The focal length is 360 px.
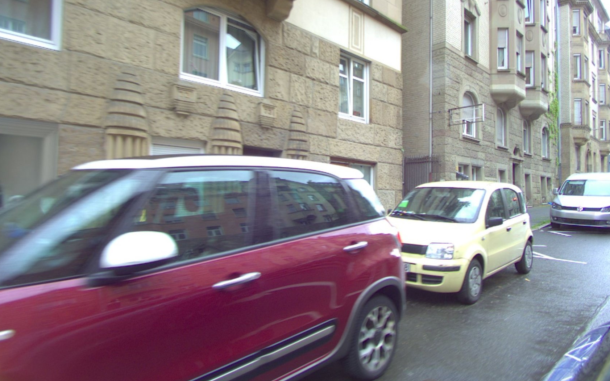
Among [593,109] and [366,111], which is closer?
[366,111]

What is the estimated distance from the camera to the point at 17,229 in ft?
7.61

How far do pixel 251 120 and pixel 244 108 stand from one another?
30 cm

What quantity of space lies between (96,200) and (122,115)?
177 inches

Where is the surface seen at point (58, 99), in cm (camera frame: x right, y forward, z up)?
(-363, 508, 129)

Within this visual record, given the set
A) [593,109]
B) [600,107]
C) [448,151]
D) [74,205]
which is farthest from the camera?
[600,107]

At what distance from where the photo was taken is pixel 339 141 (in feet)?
30.8

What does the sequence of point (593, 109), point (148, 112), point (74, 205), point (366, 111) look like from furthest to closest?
point (593, 109)
point (366, 111)
point (148, 112)
point (74, 205)

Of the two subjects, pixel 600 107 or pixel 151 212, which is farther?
pixel 600 107

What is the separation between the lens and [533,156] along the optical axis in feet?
66.6

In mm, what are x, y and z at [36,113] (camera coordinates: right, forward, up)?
(-3806, 4873, 1045)

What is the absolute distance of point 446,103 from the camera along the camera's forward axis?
13588mm

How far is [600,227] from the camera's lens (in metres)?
12.0

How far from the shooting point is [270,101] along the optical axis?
7.72m

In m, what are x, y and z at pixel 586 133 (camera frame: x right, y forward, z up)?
(20.76, 27.55, 4.09)

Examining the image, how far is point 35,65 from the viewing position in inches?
193

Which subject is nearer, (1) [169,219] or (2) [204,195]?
(2) [204,195]

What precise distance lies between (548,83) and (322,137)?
17380 millimetres

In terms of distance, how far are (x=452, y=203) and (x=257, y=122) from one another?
4267mm

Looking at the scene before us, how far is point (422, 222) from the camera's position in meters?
5.10

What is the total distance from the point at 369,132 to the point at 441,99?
16.6ft

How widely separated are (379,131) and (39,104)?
27.0ft

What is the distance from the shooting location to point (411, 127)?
14.6 meters
